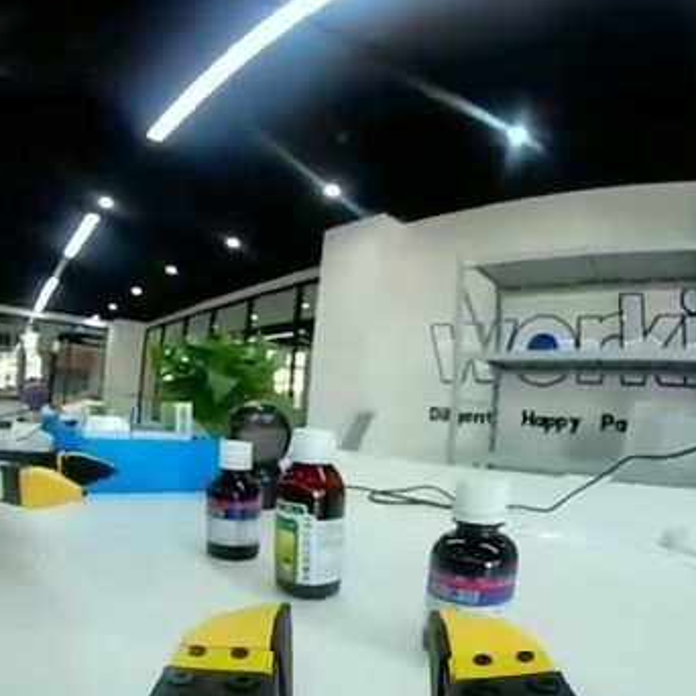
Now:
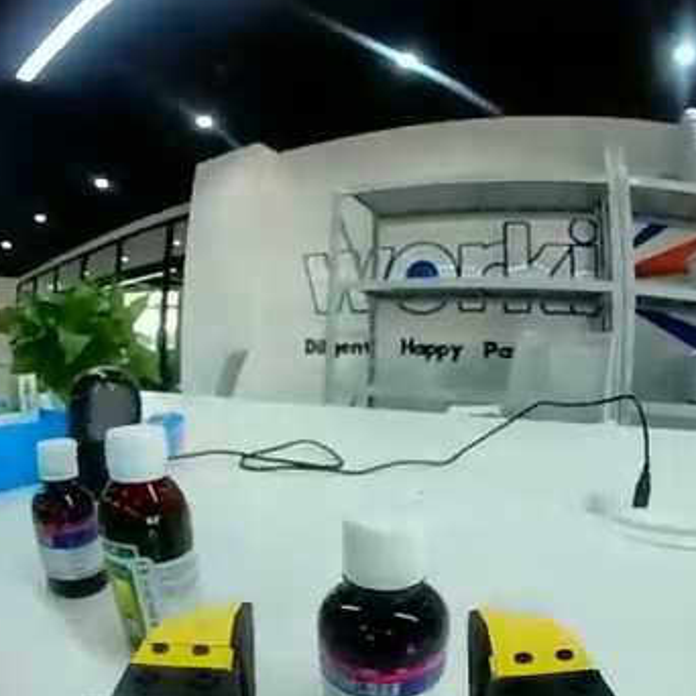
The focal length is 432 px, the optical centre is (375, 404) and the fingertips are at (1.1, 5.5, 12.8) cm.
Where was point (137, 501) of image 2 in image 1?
[309, 479]
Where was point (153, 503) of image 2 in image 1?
[321, 482]
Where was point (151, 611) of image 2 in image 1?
[305, 556]
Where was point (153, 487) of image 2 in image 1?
[323, 470]
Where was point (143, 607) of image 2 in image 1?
[300, 553]
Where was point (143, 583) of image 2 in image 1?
[305, 534]
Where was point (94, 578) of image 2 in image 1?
[250, 548]
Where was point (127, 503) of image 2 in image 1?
[301, 480]
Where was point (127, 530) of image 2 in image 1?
[299, 497]
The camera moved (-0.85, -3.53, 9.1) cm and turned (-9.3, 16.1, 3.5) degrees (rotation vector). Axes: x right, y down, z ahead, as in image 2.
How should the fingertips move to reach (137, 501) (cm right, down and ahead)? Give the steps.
Match in image 1: (309, 479)
Lens distortion: too large to triangulate
Depth ≈ 16.9 cm
Right of the camera ≈ -10.7 cm
Down from the camera ≈ 4.4 cm
Offset = (right, down, depth) - fingertips = (-10.7, 4.4, 16.9) - (1.1, 5.5, 12.8) = (-11.8, -1.1, 4.1) cm
Between the fingers? no
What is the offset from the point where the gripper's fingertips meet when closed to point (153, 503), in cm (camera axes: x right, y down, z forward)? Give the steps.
Match in image 1: (321, 482)
Lens distortion: too large to triangulate
Depth ≈ 17.2 cm
Right of the camera ≈ -10.0 cm
Down from the camera ≈ 4.5 cm
Offset = (right, down, depth) - fingertips = (-10.0, 4.5, 17.2) - (1.1, 5.5, 12.8) = (-11.1, -1.0, 4.4) cm
Between the fingers? no
